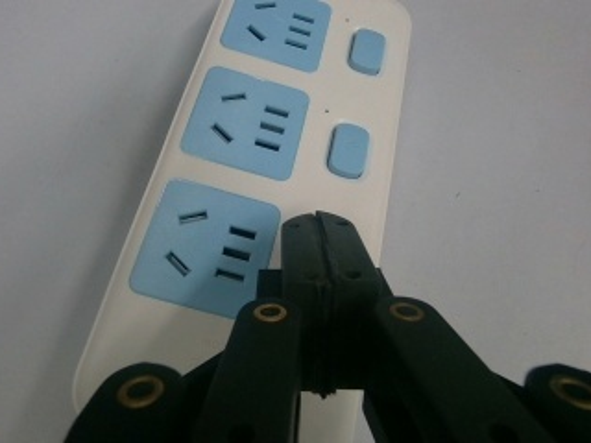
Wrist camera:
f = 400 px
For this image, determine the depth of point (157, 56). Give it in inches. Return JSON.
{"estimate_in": 6.4}

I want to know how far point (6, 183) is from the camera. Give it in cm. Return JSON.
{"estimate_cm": 13.3}

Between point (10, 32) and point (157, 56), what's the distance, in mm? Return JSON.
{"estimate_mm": 58}

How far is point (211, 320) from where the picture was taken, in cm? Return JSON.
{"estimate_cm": 10.5}

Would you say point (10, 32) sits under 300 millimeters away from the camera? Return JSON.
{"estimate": true}

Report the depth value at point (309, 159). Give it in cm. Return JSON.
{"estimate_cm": 12.7}

